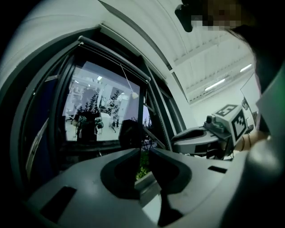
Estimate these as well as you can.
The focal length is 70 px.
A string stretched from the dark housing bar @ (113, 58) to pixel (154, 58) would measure 107 cm.
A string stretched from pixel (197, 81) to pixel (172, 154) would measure 316 cm.
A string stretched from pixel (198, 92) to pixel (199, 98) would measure 50 cm.
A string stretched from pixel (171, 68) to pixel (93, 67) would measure 174 cm.
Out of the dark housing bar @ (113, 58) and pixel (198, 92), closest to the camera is the dark housing bar @ (113, 58).
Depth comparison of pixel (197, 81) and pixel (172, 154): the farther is pixel (197, 81).
